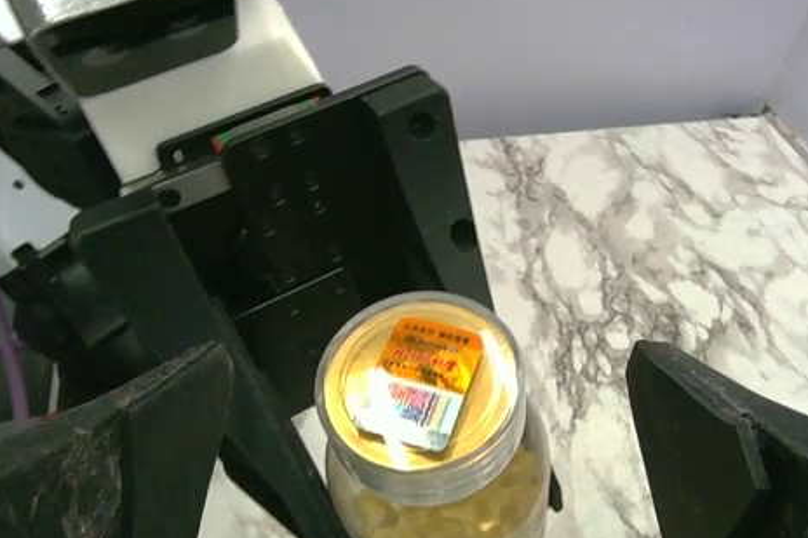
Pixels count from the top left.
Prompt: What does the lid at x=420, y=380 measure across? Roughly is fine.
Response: 38mm.

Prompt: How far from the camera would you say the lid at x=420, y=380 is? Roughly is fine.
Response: 127mm.

